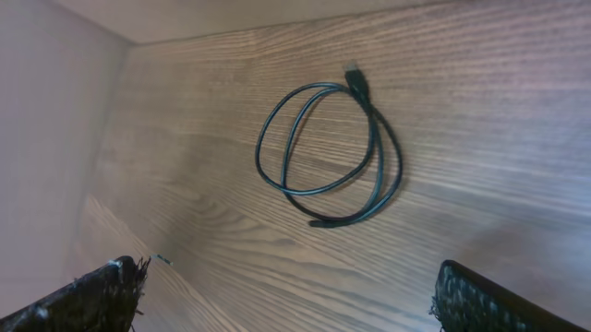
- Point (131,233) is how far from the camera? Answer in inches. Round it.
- About 22 inches.
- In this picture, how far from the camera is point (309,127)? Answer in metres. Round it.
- About 0.34 metres.
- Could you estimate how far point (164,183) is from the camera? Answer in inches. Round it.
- About 20 inches.
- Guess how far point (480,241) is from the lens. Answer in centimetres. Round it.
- About 22 centimetres.
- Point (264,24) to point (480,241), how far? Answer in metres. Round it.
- About 0.37 metres.
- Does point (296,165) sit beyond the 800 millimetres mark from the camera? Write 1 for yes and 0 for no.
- 0
